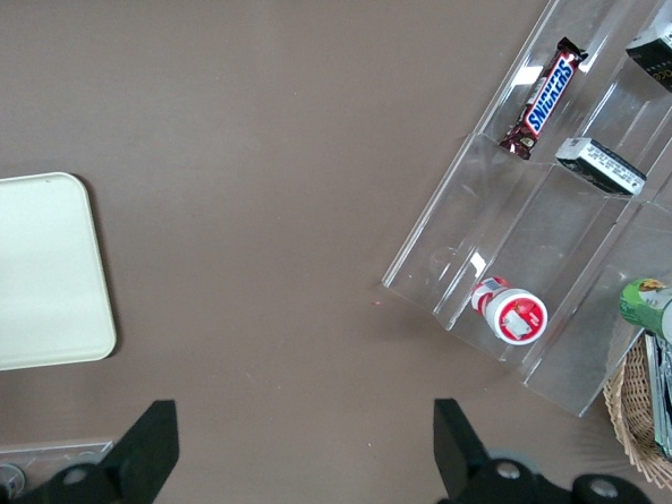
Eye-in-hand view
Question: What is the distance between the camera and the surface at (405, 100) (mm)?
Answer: 588 millimeters

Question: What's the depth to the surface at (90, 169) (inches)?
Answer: 24 inches

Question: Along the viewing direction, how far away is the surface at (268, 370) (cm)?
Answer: 64 centimeters

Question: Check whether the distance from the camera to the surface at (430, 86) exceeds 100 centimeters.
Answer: no

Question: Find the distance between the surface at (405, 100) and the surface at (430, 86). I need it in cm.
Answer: 4 centimeters

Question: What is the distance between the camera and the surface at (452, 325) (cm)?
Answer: 56 centimeters

